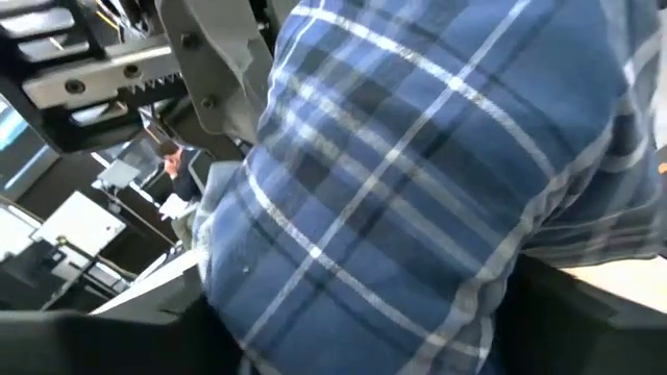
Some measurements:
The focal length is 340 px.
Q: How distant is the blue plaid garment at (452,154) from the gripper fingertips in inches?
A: 2.2
